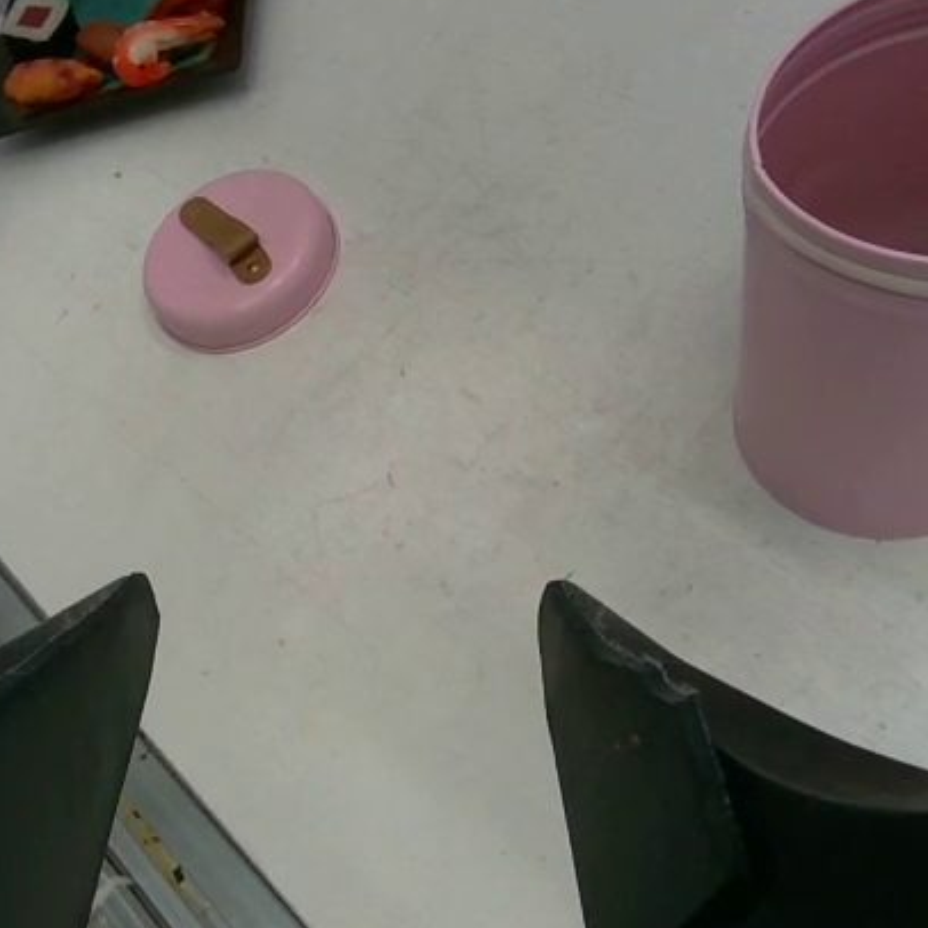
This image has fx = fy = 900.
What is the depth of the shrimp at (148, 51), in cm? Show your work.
Real size ≈ 6.2 cm
Opposite edges: (119, 74), (197, 14)
Size in pixels = sqrt((197 - 119)^2 + (74 - 14)^2) = 98 px
Depth = focal length * real size / size in pixels = 900 * 6.2 / 98 = 56.9 cm
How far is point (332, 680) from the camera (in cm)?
37.6
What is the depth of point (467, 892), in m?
0.324
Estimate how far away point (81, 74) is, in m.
0.581
